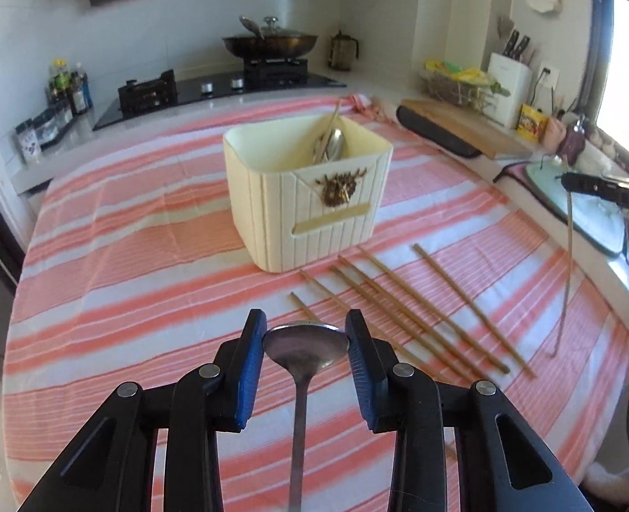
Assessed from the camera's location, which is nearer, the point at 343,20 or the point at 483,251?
the point at 483,251

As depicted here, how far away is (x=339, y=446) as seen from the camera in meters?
0.19

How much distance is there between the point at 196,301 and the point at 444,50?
1159 mm

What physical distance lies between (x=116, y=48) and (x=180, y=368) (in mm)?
1179

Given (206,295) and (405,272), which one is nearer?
(206,295)

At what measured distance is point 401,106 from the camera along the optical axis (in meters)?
0.63

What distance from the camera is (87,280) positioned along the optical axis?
0.26 m

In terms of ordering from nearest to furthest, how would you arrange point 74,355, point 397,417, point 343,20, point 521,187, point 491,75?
point 397,417 → point 74,355 → point 521,187 → point 491,75 → point 343,20

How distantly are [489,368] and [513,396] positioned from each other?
1.79 inches

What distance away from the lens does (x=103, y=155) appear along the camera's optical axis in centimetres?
45.5

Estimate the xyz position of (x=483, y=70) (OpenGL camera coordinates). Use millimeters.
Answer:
(618, 654, -699)

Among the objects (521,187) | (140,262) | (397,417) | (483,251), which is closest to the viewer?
(397,417)

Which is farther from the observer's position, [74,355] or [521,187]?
[521,187]

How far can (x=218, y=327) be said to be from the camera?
25.3cm

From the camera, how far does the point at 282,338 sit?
0.340 ft

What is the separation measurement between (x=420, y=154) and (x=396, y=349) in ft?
1.47

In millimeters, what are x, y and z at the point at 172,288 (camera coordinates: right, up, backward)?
(-155, -36, -277)

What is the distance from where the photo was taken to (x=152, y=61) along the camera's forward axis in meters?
0.77

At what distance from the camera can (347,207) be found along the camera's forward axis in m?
0.29

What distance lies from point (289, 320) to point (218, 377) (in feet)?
0.65

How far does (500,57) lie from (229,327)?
107.8 centimetres

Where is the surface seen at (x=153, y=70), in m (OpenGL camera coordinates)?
(-0.639, 0.737, -0.797)

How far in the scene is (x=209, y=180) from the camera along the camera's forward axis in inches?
16.68
